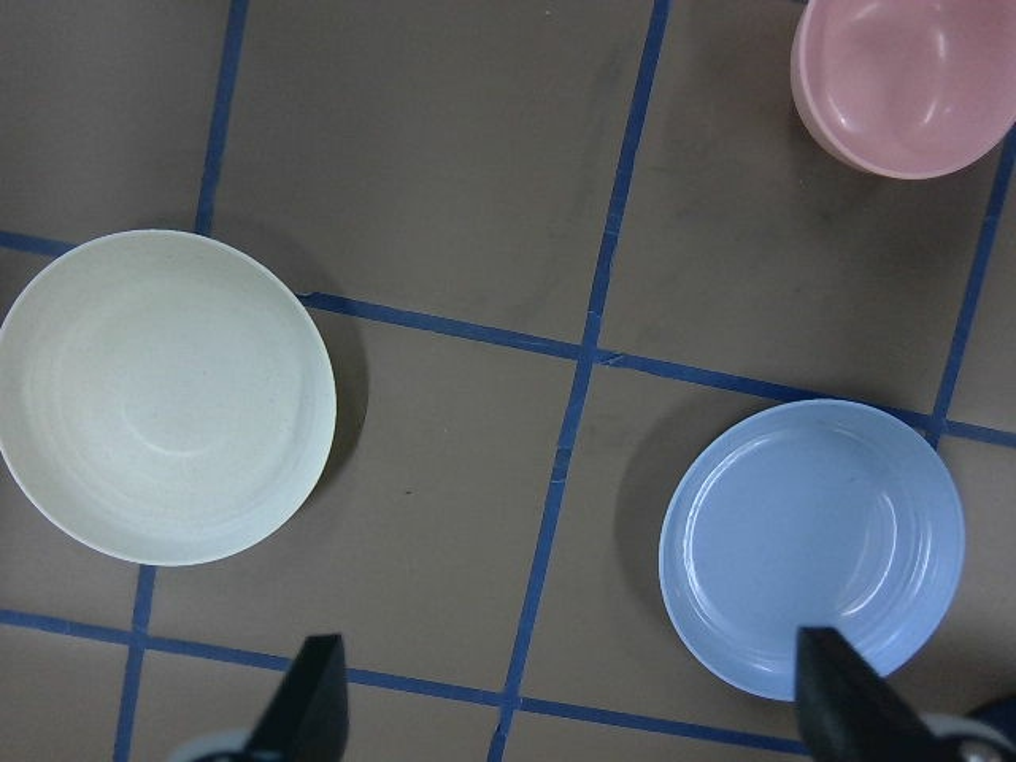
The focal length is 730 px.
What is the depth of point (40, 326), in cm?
43.4
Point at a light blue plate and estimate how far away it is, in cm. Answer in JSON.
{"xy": [810, 546], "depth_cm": 49.1}
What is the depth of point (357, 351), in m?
0.461
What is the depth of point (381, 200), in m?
0.451
